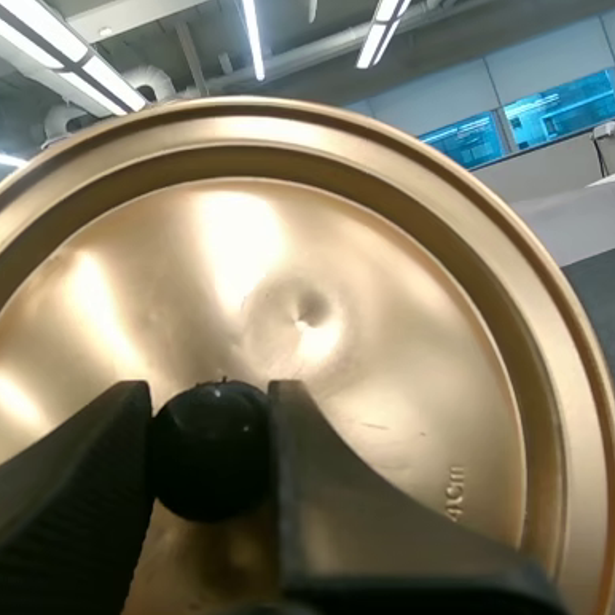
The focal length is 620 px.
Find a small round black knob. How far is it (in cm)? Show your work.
Location: (207, 459)
Opposite edges: (209, 384), (209, 521)
Apparent size = 521 - 384 = 137 px
Real size: about 2.6 cm
Distance = focal length * real size / apparent size = 620 * 2.6 / 137 = 11.8 cm
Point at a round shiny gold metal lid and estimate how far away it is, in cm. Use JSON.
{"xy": [250, 239], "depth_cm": 15.8}
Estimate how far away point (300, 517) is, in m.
0.066
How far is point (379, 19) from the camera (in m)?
4.234
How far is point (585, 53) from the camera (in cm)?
536.1
